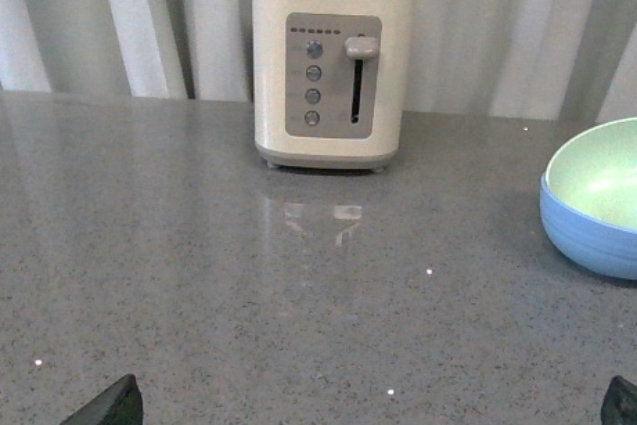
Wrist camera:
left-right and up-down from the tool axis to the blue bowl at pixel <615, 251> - Right by 19.9 cm; down by 10.3 cm.
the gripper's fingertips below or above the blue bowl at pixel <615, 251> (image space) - Below.
